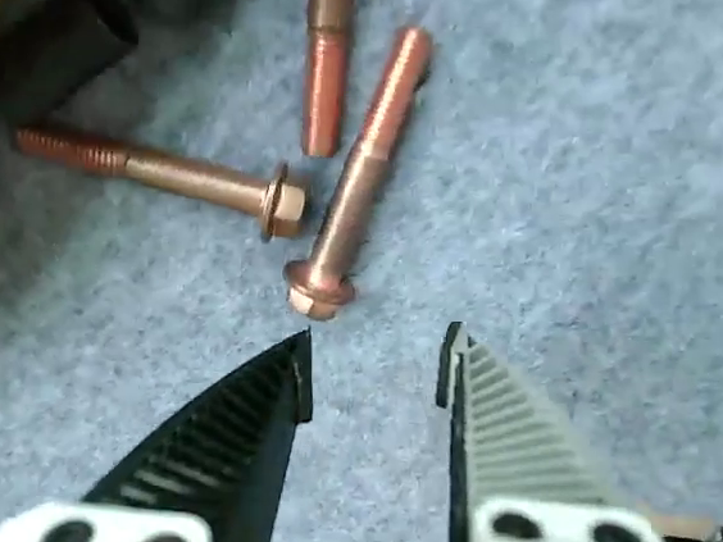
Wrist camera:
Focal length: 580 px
Please tell me the depth of the loose black sleeve at column 55, row 40 as seen from the camera. Use cm. Round it. Say it as you would aloud. -> twelve centimetres
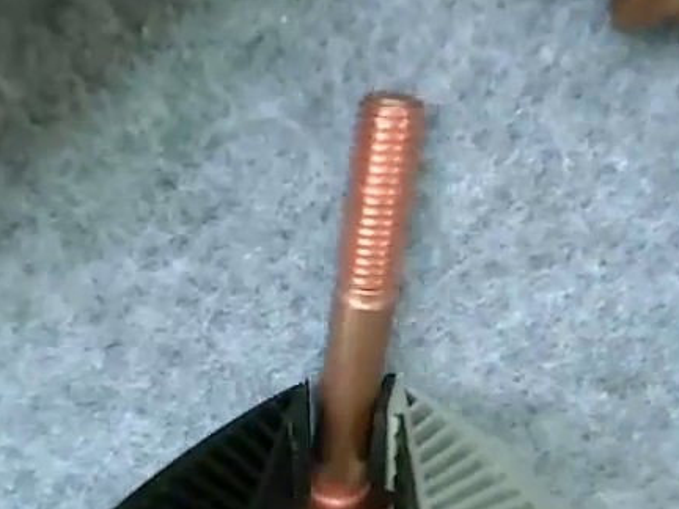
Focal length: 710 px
Please tell me the depth of the point at column 143, row 349 as seen from the camera. Use cm. Round it. Say it as you would aloud. -> eleven centimetres
